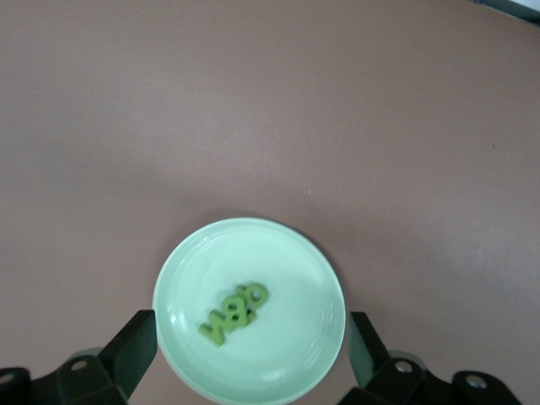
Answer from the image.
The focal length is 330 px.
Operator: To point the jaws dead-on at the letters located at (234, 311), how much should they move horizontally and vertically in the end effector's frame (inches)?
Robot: left: 1.2 in; down: 2.5 in
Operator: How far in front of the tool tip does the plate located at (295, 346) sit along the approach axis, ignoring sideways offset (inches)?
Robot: 6.9 in
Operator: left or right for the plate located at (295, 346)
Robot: right
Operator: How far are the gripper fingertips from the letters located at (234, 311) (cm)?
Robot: 18.6 cm
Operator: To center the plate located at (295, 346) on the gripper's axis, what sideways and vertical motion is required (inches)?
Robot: right: 1.4 in; down: 4.1 in
